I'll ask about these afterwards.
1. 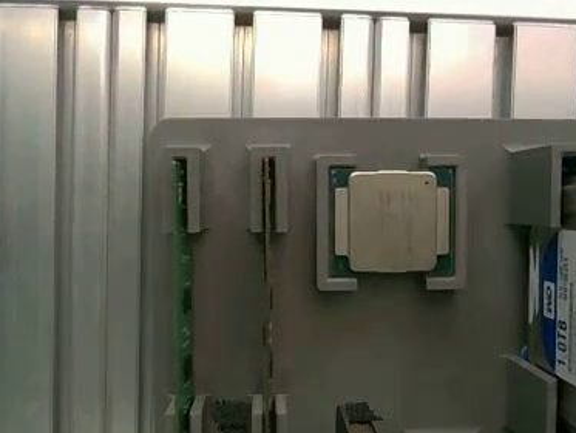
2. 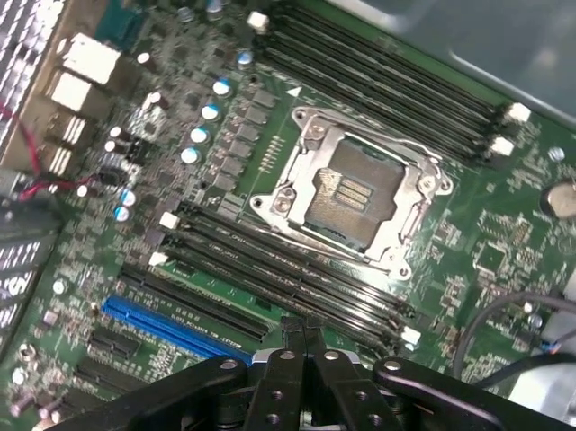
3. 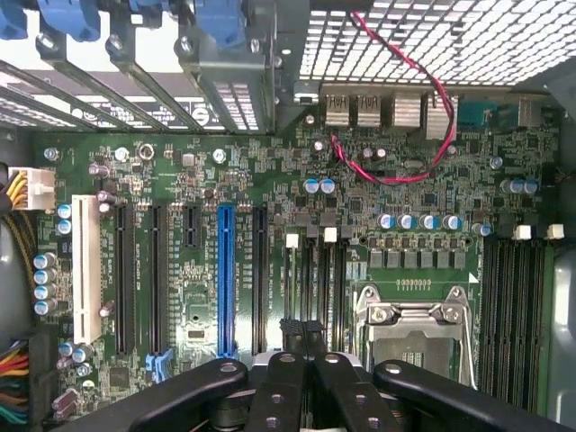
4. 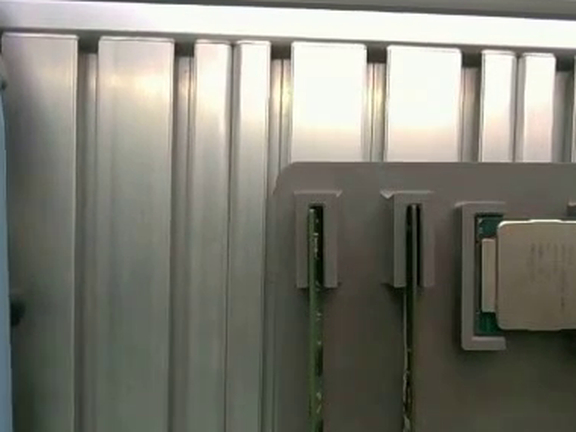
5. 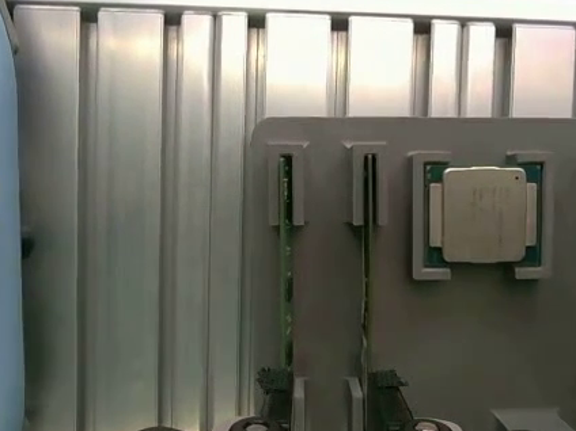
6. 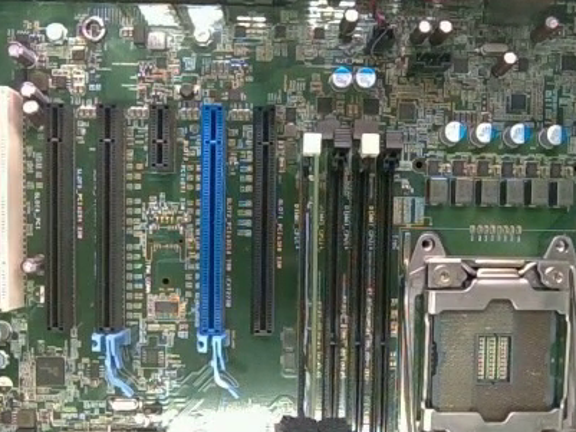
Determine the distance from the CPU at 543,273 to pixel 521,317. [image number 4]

0.019 m

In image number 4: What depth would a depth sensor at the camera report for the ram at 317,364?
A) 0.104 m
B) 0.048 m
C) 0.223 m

C

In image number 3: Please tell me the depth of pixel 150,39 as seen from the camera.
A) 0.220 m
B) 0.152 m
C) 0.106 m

C

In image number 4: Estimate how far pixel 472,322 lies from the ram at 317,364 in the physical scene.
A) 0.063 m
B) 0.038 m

A

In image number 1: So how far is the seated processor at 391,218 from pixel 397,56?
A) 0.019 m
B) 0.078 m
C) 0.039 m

B

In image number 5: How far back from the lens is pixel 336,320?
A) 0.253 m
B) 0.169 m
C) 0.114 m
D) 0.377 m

A

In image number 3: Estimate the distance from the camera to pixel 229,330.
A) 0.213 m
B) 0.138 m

A

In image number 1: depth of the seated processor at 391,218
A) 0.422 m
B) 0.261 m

B

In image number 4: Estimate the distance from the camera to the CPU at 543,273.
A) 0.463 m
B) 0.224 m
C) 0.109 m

B

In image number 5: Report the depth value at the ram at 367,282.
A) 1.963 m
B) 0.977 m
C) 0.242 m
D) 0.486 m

C

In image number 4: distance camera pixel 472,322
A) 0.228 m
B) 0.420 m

A

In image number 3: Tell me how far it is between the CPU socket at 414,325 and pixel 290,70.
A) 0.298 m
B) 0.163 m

B

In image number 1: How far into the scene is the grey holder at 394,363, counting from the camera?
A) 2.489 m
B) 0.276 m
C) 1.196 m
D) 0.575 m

B

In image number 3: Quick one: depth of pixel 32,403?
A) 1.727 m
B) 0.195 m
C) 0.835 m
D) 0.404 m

B

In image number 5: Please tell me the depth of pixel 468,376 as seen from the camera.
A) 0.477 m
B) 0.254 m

B

